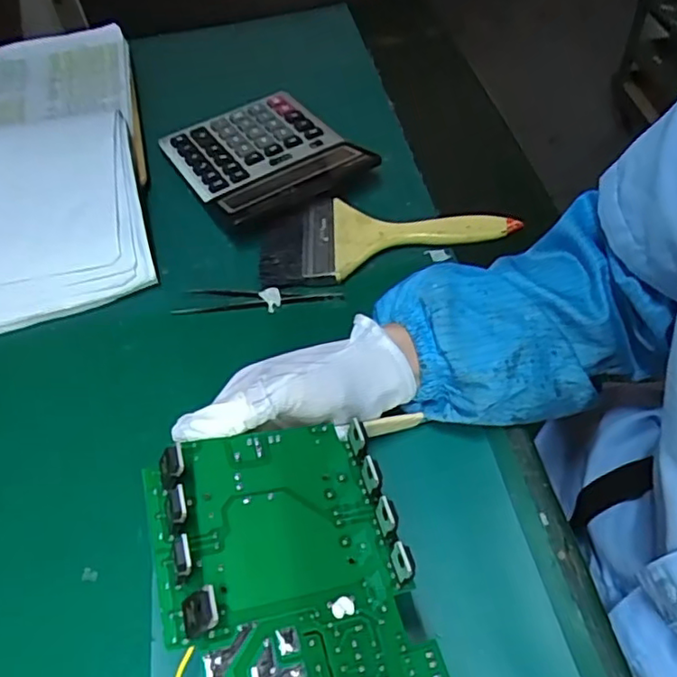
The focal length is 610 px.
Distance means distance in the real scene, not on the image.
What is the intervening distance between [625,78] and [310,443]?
180.8 centimetres

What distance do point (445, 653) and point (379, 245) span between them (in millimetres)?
298

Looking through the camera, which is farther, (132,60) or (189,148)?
(132,60)

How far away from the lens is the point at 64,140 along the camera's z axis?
0.516 m

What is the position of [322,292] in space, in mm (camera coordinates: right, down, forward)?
(-12, -36, 471)

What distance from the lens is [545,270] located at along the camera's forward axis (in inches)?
16.35

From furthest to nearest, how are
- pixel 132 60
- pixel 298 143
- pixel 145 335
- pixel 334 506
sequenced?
pixel 132 60
pixel 298 143
pixel 145 335
pixel 334 506

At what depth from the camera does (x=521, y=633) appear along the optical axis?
32.1 cm

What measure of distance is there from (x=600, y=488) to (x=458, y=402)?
138 millimetres

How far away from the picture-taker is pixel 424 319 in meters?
0.372

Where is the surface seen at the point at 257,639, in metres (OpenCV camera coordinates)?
(-0.034, 0.127, 0.256)

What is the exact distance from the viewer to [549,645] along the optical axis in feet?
1.040

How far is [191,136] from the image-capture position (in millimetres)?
594

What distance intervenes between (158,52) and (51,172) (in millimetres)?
328

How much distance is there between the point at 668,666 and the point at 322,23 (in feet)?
2.479

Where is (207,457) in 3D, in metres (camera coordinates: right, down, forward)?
(-0.066, 0.060, 0.306)

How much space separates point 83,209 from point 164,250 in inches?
2.76

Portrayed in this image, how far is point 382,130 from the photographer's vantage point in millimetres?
931

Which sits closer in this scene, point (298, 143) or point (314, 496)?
point (314, 496)

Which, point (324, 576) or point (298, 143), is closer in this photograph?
point (324, 576)

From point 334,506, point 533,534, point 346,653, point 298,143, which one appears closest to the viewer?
point 346,653

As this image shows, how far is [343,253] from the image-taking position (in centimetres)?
48.3

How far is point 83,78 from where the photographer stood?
66.6 cm
